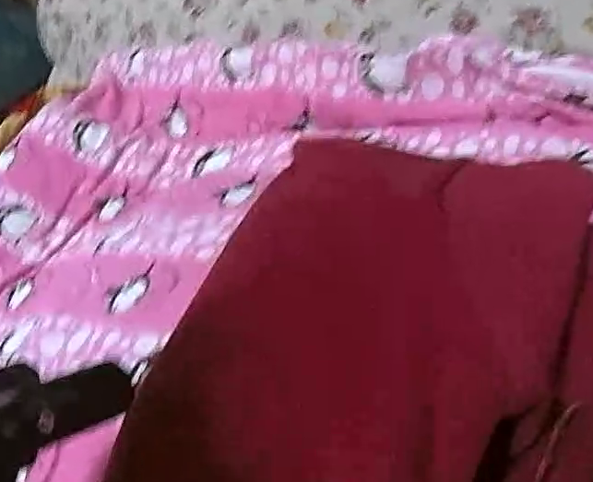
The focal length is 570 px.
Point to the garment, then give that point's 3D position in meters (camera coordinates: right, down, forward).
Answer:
(373, 325), at (0.027, 0.030, 0.194)

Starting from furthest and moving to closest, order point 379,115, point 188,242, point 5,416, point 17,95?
point 17,95 > point 379,115 > point 188,242 > point 5,416

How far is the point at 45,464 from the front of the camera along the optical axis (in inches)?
11.63

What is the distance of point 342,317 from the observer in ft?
0.670

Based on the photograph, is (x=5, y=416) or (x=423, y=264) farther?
(x=423, y=264)

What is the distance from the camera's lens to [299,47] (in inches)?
21.26

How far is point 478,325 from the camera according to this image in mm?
169

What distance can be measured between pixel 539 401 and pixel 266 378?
97mm

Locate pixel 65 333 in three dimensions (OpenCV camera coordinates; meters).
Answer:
(-0.173, 0.059, 0.391)

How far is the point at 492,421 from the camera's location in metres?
0.142

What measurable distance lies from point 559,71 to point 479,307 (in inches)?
11.72

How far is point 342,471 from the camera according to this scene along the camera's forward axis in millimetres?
156

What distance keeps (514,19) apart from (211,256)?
0.310 metres

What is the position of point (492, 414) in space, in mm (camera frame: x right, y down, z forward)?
(54, 48, 144)

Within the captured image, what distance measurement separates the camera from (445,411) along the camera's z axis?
6.00 inches

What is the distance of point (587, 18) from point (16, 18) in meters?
1.078

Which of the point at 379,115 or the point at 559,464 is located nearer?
the point at 559,464

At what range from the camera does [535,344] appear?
0.155 metres
